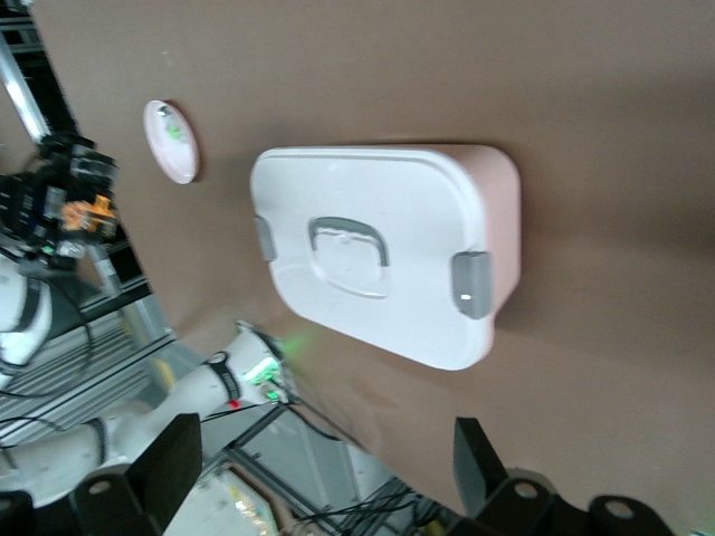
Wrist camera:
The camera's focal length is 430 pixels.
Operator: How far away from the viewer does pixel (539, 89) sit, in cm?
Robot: around 42.8 centimetres
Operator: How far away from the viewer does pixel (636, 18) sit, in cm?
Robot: around 35.6 centimetres
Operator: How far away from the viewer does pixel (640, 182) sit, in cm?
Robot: around 40.5 centimetres
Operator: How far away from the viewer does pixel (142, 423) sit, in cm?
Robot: around 87.6 centimetres
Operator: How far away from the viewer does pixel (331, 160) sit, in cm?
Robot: around 44.8 centimetres
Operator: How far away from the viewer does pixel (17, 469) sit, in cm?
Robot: around 74.0 centimetres
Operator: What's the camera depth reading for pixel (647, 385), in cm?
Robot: around 48.8 centimetres
